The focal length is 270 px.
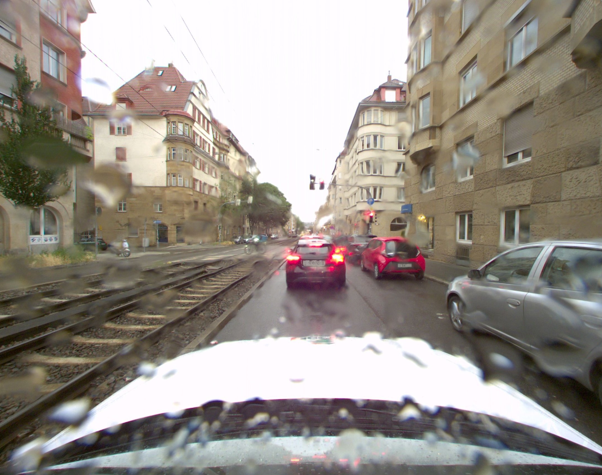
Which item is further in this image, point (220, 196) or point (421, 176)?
point (220, 196)

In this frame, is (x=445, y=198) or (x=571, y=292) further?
(x=445, y=198)

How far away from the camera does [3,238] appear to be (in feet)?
49.1

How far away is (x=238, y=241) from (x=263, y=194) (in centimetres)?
1972

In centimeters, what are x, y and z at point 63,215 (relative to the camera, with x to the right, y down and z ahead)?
(-1560, -143, 1820)

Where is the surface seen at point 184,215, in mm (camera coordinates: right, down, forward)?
(-14993, -2805, 35201)

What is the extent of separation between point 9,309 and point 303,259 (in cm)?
671

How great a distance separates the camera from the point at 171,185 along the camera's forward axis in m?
34.5

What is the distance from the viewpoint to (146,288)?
7.83m

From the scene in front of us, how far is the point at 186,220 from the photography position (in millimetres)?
35843

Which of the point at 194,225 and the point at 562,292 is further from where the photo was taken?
the point at 194,225

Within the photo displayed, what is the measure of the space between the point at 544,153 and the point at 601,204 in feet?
7.33

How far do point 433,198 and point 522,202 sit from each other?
6.27 meters

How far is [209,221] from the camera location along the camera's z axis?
1665 inches

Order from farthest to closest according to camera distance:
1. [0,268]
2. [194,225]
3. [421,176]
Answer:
[194,225]
[421,176]
[0,268]

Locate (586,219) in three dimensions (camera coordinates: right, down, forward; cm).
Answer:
(701, -44, 641)

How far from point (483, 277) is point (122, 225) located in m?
40.6

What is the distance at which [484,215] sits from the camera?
10299 millimetres

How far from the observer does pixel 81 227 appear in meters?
37.0

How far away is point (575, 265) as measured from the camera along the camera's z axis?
8.92 feet

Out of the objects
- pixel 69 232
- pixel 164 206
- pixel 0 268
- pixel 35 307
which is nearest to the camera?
pixel 35 307

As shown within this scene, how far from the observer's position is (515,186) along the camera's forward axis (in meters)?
8.67

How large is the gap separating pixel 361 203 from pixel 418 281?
1044 inches
